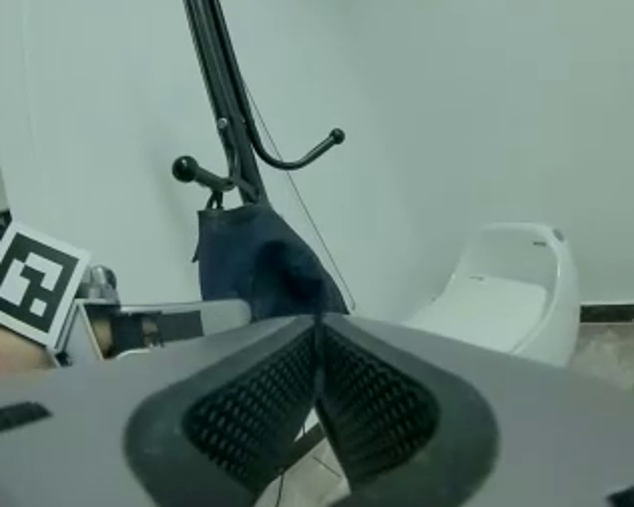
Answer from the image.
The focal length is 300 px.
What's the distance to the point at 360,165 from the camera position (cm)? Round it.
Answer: 134 centimetres
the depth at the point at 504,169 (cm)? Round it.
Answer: 114 centimetres
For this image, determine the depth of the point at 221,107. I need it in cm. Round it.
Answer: 32 centimetres
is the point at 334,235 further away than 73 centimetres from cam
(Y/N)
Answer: Y
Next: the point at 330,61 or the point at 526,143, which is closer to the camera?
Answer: the point at 526,143
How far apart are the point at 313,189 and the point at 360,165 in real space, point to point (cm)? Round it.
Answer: 31 centimetres
